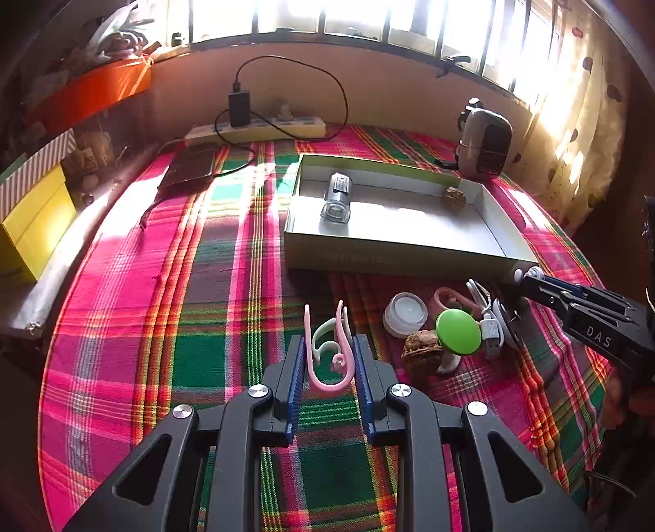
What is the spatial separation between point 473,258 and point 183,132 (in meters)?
0.601

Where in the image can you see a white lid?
(405,313)

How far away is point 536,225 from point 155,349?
0.524 m

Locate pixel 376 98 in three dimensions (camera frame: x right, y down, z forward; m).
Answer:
(0.113, -0.413, 0.463)

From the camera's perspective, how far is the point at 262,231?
0.225 m

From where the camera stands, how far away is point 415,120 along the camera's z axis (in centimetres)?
51.3

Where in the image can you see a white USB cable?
(489, 323)

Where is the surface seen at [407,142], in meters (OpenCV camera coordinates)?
(0.173, -0.293, 0.468)

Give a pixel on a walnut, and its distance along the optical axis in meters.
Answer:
[422,356], 0.128 meters

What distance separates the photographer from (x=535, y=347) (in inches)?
6.43

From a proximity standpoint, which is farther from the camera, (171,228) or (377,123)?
(377,123)

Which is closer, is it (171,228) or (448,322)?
(448,322)

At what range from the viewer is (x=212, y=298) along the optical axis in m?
0.172

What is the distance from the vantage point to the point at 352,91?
0.448 m

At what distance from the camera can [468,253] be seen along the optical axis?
0.589 feet

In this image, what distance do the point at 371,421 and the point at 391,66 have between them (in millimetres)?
626

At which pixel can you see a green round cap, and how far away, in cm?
[459,332], 13.7 cm

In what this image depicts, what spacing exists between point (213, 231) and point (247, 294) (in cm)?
8.6

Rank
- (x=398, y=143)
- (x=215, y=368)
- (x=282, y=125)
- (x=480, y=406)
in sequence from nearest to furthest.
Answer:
(x=480, y=406), (x=215, y=368), (x=282, y=125), (x=398, y=143)

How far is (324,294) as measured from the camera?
0.184 metres

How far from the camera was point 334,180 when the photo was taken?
9.90 inches
